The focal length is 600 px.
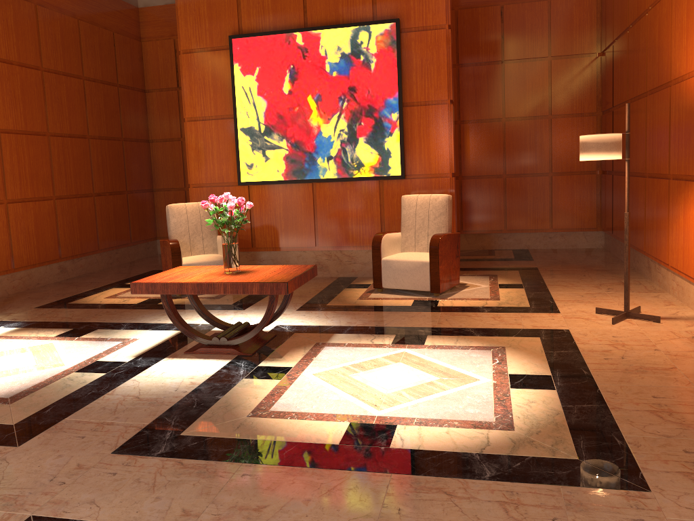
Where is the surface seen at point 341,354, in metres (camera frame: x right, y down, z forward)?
(-0.04, 0.81, 4.11)

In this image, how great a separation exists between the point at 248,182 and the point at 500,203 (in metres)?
3.74

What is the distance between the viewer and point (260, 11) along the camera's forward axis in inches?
273

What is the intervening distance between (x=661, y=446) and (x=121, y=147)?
27.4ft

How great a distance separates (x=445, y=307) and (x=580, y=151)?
1736 mm

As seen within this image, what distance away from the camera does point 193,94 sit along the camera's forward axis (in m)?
7.23

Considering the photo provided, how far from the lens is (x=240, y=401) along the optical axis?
3.34m

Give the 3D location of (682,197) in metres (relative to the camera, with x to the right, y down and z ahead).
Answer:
(2.75, -0.32, 4.92)

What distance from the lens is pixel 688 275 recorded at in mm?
4866

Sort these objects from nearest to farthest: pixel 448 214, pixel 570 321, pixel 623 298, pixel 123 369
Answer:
pixel 123 369, pixel 570 321, pixel 623 298, pixel 448 214

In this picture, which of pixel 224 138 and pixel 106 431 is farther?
pixel 224 138

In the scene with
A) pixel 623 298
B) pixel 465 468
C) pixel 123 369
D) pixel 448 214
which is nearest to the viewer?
pixel 465 468

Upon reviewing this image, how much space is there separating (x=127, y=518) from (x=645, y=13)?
628 cm

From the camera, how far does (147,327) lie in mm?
5111

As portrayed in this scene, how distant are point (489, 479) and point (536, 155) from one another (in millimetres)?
6815

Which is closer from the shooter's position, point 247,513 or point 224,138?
point 247,513

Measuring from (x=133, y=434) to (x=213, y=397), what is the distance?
1.76 ft

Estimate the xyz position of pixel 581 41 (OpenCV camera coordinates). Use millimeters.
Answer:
(3203, -2661, 8216)

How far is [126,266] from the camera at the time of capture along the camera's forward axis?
344 inches

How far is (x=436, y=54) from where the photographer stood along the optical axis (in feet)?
21.5

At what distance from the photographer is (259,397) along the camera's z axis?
3.39 m

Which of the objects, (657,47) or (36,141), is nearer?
(657,47)

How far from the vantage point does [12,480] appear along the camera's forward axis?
101 inches
